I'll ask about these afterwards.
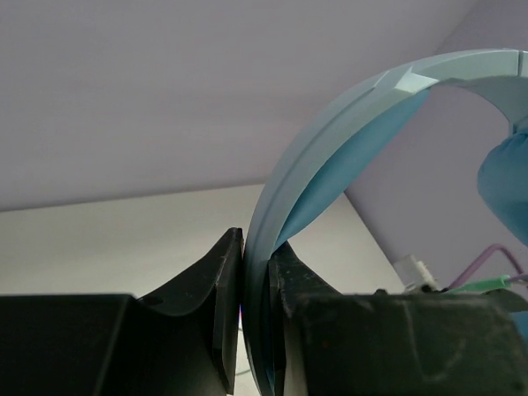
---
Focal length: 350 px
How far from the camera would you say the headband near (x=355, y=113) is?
4.3 in

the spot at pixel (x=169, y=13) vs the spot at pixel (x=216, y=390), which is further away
the spot at pixel (x=169, y=13)

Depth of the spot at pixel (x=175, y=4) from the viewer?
18.1 in

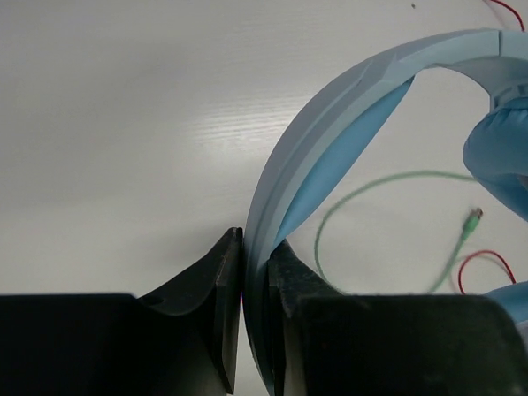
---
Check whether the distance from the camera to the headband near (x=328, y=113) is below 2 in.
nope

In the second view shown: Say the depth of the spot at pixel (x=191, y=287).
3.3 in

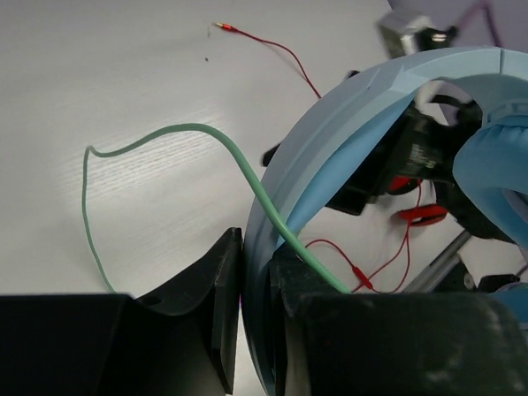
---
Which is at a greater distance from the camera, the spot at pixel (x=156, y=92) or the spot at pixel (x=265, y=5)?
the spot at pixel (x=265, y=5)

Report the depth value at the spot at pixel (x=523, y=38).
23.5 in

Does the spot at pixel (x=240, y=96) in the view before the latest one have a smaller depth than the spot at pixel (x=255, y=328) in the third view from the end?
nope

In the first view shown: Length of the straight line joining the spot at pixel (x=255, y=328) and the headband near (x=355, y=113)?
3.1 in

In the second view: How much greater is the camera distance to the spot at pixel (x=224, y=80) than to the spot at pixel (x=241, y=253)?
8.8 in

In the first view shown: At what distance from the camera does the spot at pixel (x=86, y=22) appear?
17.0 in

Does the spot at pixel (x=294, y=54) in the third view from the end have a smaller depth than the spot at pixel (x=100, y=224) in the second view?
nope

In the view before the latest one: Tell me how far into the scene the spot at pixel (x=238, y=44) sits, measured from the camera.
14.1 in

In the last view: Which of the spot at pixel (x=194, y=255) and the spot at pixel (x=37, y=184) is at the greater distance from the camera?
the spot at pixel (x=194, y=255)

